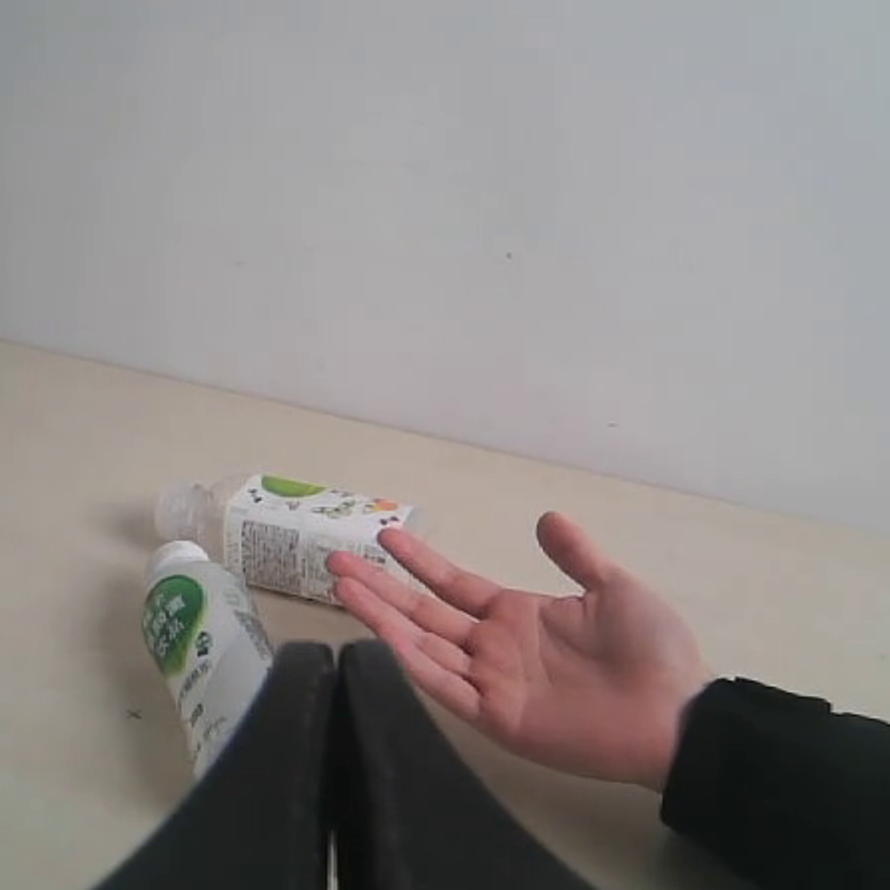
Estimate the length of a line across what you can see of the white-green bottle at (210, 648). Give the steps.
True span ≈ 5.7 cm
Edge pixels: (160, 668), (261, 630)
Span in the image = √((261 − 160)² + (668 − 630)²) = 108 px
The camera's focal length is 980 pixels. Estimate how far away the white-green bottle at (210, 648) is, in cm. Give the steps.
Distance = focal length × true span ÷ span in the image = 980 × 5.7 ÷ 108 = 51.7 cm
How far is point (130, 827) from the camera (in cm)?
48.1
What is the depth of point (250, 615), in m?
0.539
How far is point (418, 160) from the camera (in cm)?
74.9
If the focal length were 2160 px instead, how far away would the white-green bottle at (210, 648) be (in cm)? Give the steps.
Distance = focal length × true span ÷ span in the image = 2160 × 5.7 ÷ 108 = 114.0 cm
